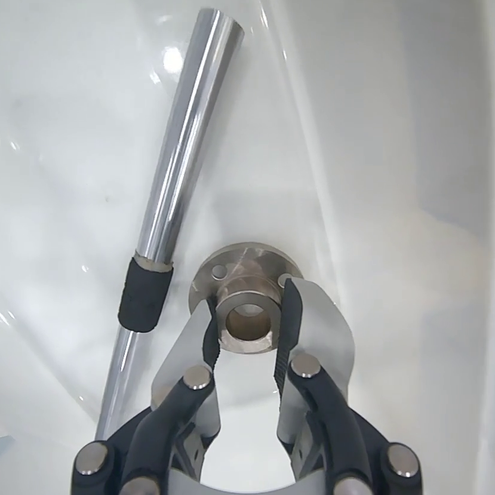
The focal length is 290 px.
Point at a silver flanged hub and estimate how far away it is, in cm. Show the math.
Location: (242, 275)
Opposite edges: (222, 347), (260, 244)
Size in the image = √((260 − 222)² + (347 − 244)²) = 110 px
Real size ≈ 4.9 cm
Depth = focal length × real size ÷ size in the image = 290 × 4.9 ÷ 110 = 12.9 cm
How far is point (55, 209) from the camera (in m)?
0.13
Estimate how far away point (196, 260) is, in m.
0.14
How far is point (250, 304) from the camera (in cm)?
12.2
